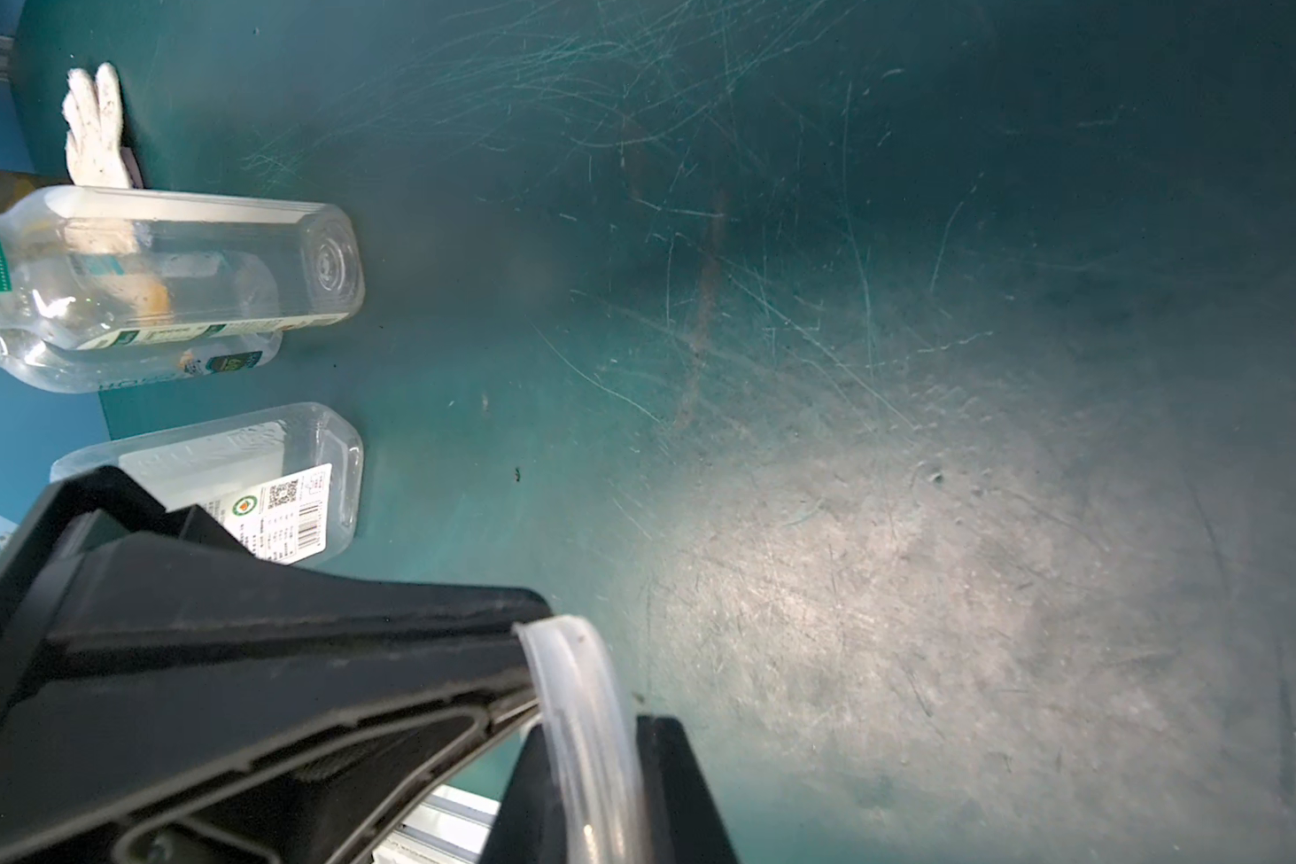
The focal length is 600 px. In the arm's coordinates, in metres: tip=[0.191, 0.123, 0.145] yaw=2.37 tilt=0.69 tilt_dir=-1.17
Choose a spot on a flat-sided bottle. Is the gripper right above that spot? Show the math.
Flat-sided bottle: pixel (200, 269)
Going straight down, the gripper lands at: (832, 505)
Error right in the image ≈ -0.266 m
Error up in the image ≈ 0.072 m
Image right, in the arm's axes = (cos(yaw), sin(yaw)) = (cos(2.37), sin(2.37)) = (-0.717, 0.697)
Image up, in the arm's axes = (-sin(yaw), cos(yaw)) = (-0.697, -0.717)
Move = error right × image right + error up × image up = -0.266 × (-0.717, 0.697) + 0.072 × (-0.697, -0.717) = (0.141, -0.237) m
New position = tip + move = (0.191, 0.123) + (0.141, -0.237) = (0.332, -0.114) m
Length of the move = √(0.141² + (-0.237)²) = 0.276 m
Lined up (within 0.02 m)? 0.276 ≥ 0.02, so no
